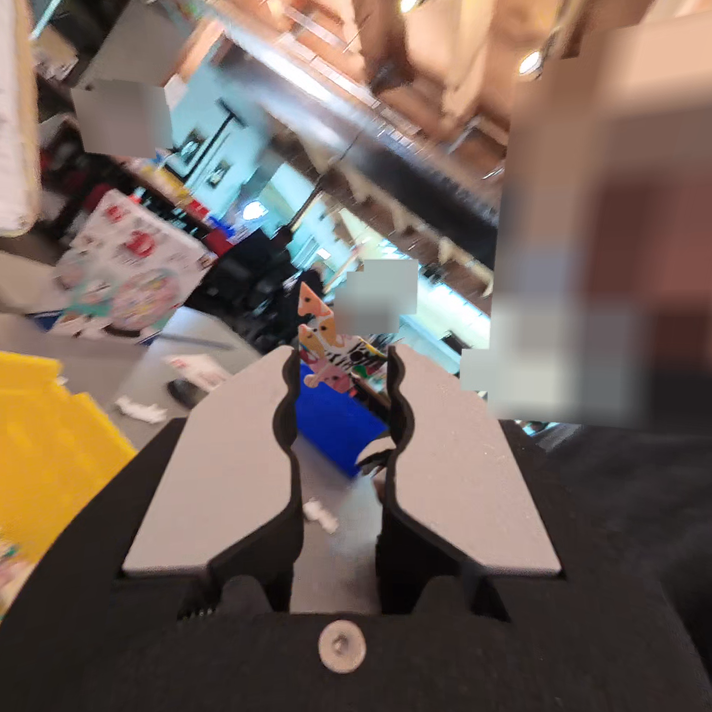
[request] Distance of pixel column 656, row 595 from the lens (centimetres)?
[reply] 6 centimetres
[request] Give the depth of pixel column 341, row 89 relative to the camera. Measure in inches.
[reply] 176 inches
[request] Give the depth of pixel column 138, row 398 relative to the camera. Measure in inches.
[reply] 20 inches
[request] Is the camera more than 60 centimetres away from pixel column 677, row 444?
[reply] No
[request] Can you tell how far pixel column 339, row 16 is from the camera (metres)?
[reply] 4.62 metres
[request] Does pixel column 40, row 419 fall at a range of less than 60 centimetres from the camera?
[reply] Yes
